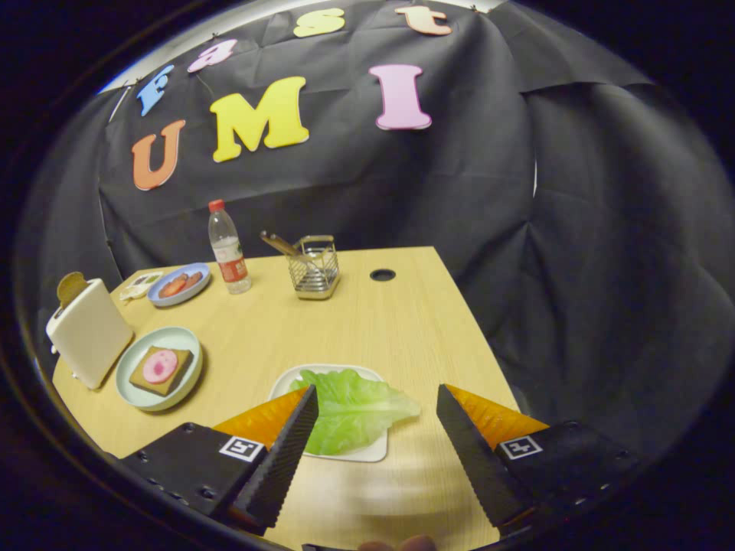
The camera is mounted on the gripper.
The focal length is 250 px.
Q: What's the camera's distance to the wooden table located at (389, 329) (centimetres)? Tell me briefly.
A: Roughly 38 centimetres.
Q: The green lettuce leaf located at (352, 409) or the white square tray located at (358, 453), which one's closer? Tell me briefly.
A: The white square tray is closer.
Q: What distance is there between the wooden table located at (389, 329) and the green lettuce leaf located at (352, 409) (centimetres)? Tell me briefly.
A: 17 centimetres or so.
